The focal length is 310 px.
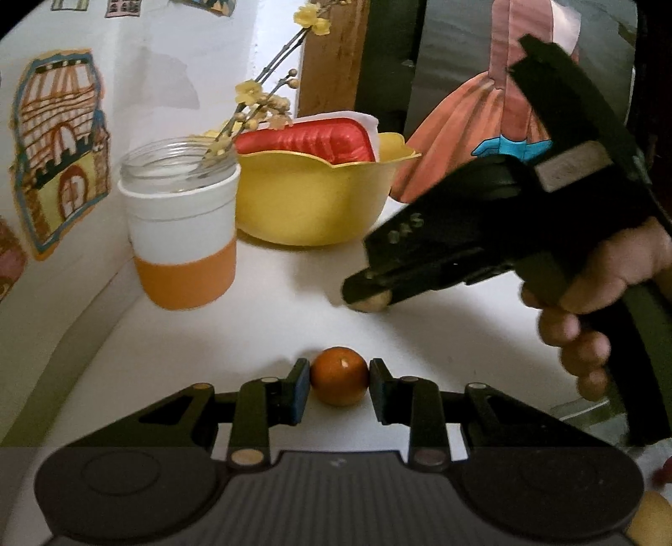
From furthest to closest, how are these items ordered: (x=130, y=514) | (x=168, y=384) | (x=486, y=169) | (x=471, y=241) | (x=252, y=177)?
(x=252, y=177) → (x=168, y=384) → (x=471, y=241) → (x=486, y=169) → (x=130, y=514)

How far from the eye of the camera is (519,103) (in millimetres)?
497

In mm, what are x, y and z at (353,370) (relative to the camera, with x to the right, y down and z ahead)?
(7, 39, 152)

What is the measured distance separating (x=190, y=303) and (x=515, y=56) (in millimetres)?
727

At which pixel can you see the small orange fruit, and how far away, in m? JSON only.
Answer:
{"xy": [339, 381], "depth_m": 0.150}

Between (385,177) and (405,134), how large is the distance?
16.31 inches

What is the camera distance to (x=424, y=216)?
0.117 metres

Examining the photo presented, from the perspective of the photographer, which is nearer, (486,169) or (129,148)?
(486,169)

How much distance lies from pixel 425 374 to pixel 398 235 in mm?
103

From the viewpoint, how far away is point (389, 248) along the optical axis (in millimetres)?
136

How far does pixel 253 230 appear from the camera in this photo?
0.263 meters

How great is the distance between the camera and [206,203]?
0.164 m

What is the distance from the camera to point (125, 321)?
0.606ft

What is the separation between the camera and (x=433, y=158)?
1.970 ft

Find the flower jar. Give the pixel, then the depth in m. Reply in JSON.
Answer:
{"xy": [183, 235], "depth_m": 0.168}

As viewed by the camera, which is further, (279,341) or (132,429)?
(279,341)

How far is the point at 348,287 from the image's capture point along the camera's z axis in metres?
0.205

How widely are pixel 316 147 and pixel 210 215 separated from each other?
4.72 inches

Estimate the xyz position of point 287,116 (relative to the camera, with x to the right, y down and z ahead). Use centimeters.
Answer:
(-4.1, -14.1, 22.1)
